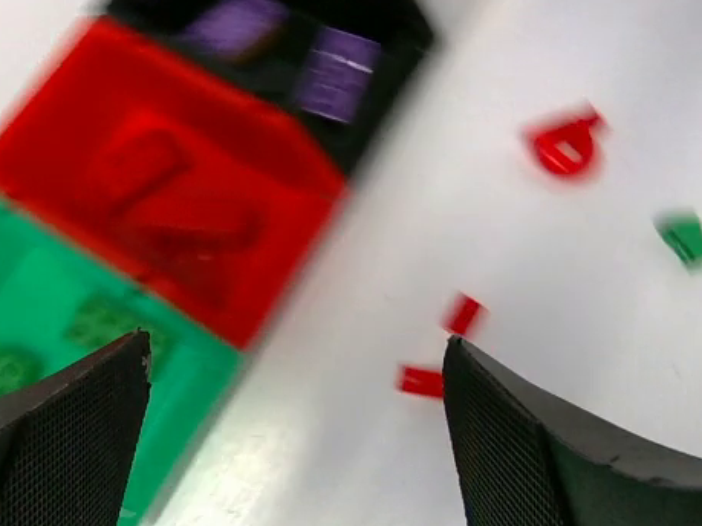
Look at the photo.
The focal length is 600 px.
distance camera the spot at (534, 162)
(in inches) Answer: 16.0 in
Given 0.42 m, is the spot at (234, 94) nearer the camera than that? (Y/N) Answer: Y
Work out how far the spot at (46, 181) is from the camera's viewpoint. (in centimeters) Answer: 36.6 cm
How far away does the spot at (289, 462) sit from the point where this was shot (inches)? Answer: 13.9 in
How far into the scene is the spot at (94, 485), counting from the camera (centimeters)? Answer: 11.1 cm
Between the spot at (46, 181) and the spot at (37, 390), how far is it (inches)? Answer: 12.1 in
